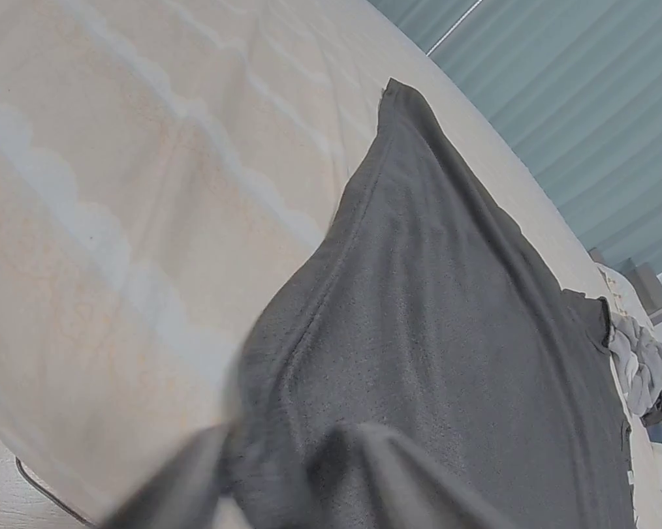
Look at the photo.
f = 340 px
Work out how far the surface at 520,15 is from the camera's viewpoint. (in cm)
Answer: The surface at 520,15 sits about 115.5 centimeters away.
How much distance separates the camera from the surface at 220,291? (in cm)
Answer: The depth is 10.9 centimeters.
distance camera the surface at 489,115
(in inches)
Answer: Depth: 56.7 inches.
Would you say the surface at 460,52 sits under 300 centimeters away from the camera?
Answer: Yep.
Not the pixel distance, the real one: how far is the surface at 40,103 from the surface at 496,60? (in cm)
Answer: approx 170.6 centimeters
